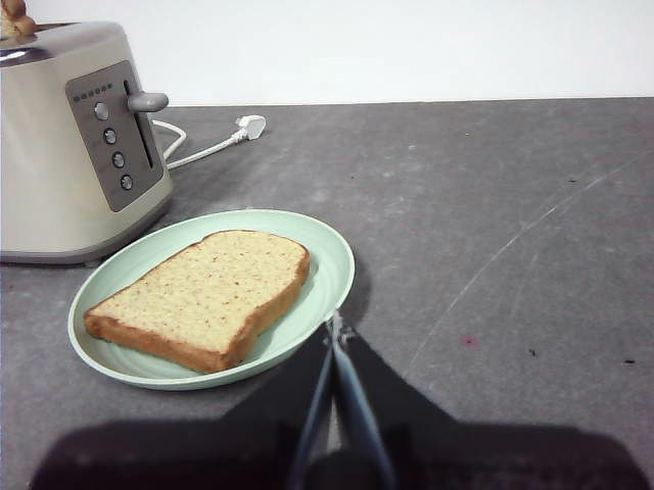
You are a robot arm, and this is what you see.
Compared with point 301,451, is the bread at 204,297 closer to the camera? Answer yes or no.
No

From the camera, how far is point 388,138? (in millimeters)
609 millimeters

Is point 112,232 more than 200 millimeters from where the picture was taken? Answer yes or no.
Yes

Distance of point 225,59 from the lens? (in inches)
29.9 inches

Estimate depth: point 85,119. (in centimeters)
35.3 centimeters

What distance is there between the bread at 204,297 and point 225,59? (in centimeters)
56.7 centimeters

